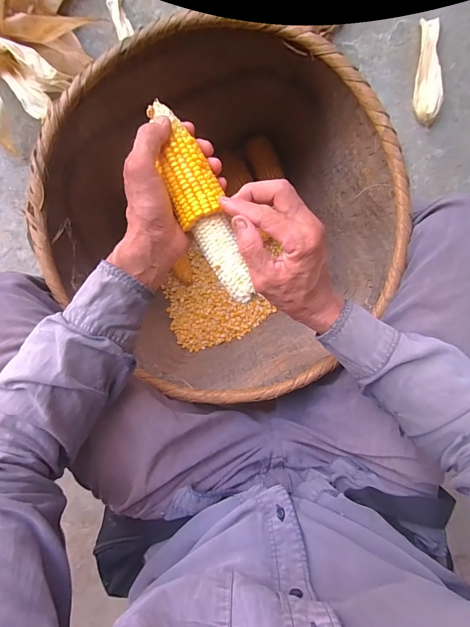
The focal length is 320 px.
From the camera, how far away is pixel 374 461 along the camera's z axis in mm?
396

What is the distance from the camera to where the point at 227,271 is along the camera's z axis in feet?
1.06

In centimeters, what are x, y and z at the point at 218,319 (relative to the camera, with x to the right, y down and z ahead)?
(-3.9, 1.4, 75.2)

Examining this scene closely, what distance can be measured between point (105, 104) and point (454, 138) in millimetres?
789

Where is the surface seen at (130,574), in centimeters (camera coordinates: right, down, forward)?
(-13.0, 32.4, 40.3)

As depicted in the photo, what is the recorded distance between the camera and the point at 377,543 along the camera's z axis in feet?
1.04

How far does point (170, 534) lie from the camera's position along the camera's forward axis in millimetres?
373

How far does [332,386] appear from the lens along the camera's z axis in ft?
1.46

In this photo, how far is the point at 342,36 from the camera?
744 mm

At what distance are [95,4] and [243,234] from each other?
2.662ft

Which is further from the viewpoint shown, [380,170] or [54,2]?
[54,2]

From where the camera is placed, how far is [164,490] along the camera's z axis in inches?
15.11

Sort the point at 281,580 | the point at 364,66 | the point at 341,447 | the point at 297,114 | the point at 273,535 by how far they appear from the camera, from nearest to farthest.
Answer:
the point at 281,580
the point at 273,535
the point at 341,447
the point at 297,114
the point at 364,66

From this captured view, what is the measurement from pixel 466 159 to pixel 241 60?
630mm

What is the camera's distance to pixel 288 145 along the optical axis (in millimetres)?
681

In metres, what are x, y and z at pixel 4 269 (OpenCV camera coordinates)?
(-0.565, -0.108, 0.794)

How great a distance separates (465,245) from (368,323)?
12.9cm

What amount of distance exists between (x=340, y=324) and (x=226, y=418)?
0.707 feet

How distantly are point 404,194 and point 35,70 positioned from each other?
0.70 metres

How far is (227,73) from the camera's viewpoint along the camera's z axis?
0.51 m

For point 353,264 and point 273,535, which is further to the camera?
point 353,264

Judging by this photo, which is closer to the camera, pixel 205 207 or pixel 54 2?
pixel 205 207

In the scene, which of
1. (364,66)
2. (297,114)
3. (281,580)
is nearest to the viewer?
(281,580)
